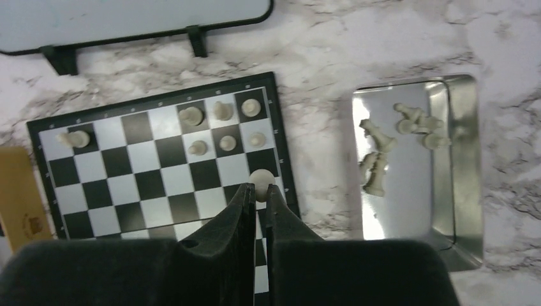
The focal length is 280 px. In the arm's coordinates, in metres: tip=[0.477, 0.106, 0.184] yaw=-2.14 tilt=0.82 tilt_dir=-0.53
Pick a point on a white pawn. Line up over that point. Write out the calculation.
White pawn: at (386, 143)
Where the gripper would land: (273, 164)
Gap right in the image ≈ 0.119 m
Gap up in the image ≈ 0.022 m
Image right, in the arm's axes = (cos(yaw), sin(yaw)) = (cos(-2.14), sin(-2.14)) = (-0.539, -0.842)
Image up, in the arm's axes = (-sin(yaw), cos(yaw)) = (0.842, -0.539)
Move = gap right * image right + gap up * image up = 0.119 * (-0.539, -0.842) + 0.022 * (0.842, -0.539) = (-0.046, -0.112) m
Goal = tip + move = (0.477, 0.106) + (-0.046, -0.112) = (0.431, -0.006) m
Length of the move = sqrt((-0.046)^2 + (-0.112)^2) = 0.121 m
Lined up before the move (within 0.02 m)? 0.121 >= 0.02, so no
